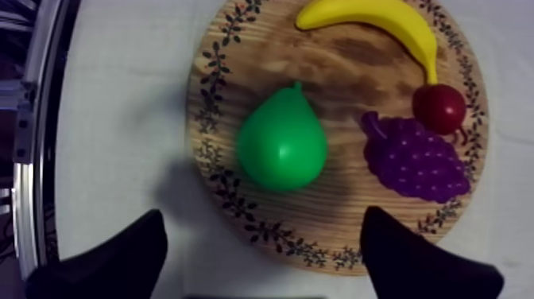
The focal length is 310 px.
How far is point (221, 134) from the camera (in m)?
0.241
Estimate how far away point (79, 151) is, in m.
0.233
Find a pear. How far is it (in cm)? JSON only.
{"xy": [283, 145], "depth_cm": 19.8}
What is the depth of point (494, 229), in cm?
28.8
